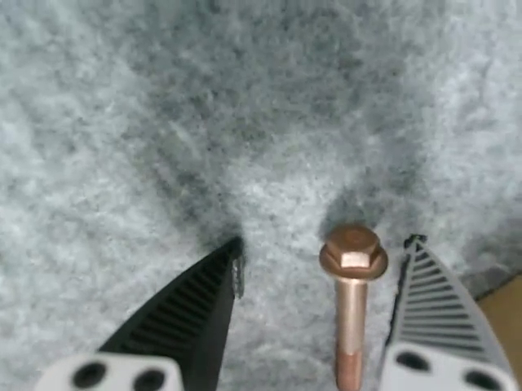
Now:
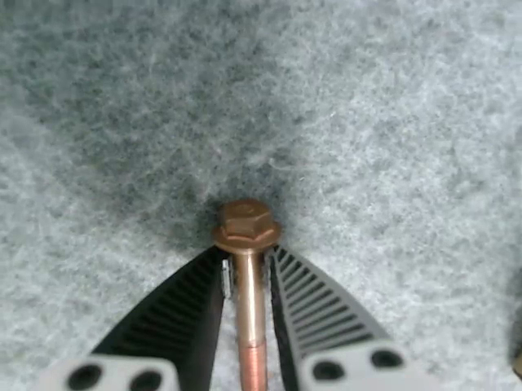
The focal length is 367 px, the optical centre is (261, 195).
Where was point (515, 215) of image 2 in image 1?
[511, 175]
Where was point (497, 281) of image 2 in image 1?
[460, 240]
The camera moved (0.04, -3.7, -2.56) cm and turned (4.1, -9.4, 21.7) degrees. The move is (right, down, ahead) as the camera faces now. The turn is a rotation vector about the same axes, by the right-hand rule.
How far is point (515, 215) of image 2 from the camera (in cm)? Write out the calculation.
Same point in image 1: (511, 175)
Lens distortion: small
With the camera's turn undone = (511, 175) rotated by (-4.1, 9.4, -21.7) degrees = (581, 85)
Disparity in y = 85 - 215 = -130 px
Pixels from centre = 85 - 195 = -110 px
Depth = (focal length × move down - pixels from centre × move ahead) / disparity = (367 × (-3.7) - (-110) × (-2.56)) / (-130) = (-1357.9 - 281.6) / (-130) = -1639.5 / (-130) = 12.6 cm
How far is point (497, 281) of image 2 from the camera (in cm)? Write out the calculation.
Same point in image 1: (460, 240)
Lens distortion: small
With the camera's turn undone = (460, 240) rotated by (-4.1, 9.4, -21.7) degrees = (554, 174)
Disparity in y = 174 - 281 = -107 px
Pixels from centre = 174 - 195 = -21 px
Depth = (focal length × move down - pixels from centre × move ahead) / disparity = (367 × (-3.7) - (-21) × (-2.56)) / (-107) = (-1357.9 - 53.76) / (-107) = -1411.66 / (-107) = 13.2 cm
